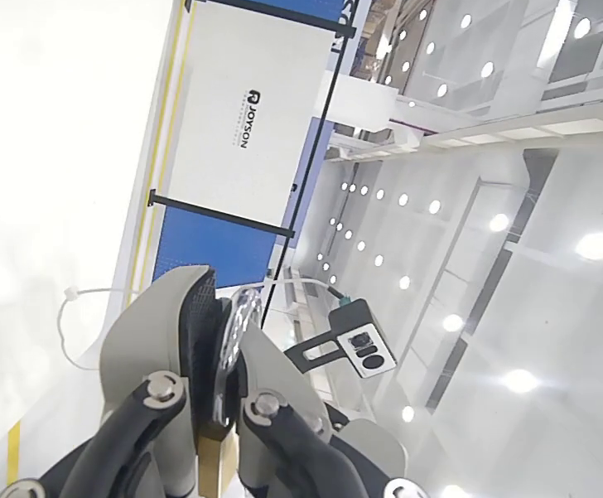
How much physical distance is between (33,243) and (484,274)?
34.886 feet

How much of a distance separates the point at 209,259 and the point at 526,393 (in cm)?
768.3

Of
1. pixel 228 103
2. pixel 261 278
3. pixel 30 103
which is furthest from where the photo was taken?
pixel 261 278

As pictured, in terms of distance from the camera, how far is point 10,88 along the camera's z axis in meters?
0.278

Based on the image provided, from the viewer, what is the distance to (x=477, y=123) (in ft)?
35.497

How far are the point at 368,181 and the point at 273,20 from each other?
33.138 feet

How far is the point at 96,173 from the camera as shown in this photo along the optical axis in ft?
1.591

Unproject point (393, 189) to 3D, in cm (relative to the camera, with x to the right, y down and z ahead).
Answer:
(266.2, -171.1, 1270.2)

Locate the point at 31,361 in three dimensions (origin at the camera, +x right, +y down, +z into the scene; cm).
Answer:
(-34.0, 13.9, 43.4)

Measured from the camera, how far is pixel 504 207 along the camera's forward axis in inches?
403.94

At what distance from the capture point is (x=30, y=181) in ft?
1.102

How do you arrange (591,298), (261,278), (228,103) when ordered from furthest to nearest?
(591,298) → (261,278) → (228,103)

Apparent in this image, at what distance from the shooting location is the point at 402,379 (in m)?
10.432

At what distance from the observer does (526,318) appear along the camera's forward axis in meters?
9.015

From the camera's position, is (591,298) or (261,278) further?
(591,298)

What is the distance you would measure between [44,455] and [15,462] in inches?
14.85

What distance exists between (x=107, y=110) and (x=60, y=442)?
9.360ft

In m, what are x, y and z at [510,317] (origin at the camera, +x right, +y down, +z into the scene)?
(4.506, 1.520, 9.314)

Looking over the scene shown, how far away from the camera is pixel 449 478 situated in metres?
8.340

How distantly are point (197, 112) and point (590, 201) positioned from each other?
8.511 metres

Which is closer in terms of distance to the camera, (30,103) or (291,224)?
(30,103)

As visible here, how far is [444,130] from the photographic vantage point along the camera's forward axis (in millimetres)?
11461

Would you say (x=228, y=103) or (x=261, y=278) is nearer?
(x=228, y=103)
